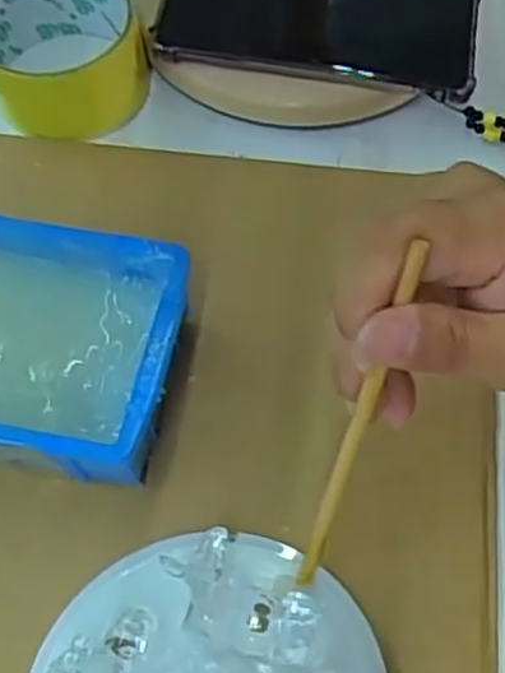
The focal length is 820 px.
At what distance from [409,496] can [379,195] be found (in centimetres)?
16.5

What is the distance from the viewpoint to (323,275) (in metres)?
0.454

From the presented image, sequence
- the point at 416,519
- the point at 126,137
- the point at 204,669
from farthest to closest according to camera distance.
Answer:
1. the point at 126,137
2. the point at 416,519
3. the point at 204,669

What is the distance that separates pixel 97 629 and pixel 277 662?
0.222 ft

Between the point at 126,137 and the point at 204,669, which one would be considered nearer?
the point at 204,669

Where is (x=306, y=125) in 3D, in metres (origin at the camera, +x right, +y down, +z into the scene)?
(0.029, -0.111, 0.437)

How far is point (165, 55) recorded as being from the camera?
1.413 feet

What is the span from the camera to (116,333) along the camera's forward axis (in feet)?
1.155

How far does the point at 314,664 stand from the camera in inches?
11.61

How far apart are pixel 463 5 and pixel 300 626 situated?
1.113 ft

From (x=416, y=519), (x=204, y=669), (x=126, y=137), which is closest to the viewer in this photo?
(x=204, y=669)

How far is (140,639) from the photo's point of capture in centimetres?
30.3

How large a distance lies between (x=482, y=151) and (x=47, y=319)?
0.787ft

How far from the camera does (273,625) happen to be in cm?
30.2

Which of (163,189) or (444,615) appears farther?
(163,189)

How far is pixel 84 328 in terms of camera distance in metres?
0.351

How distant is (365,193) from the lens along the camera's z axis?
42.8 cm

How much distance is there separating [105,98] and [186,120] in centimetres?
5.5

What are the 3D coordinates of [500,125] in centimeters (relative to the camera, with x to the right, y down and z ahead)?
(13.1, -11.2, 42.7)

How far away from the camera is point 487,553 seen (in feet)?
1.094

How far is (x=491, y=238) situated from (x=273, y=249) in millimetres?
240

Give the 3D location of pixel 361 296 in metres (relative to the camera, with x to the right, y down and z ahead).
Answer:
(0.030, -0.011, 0.225)

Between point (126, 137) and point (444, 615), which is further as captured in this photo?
point (126, 137)
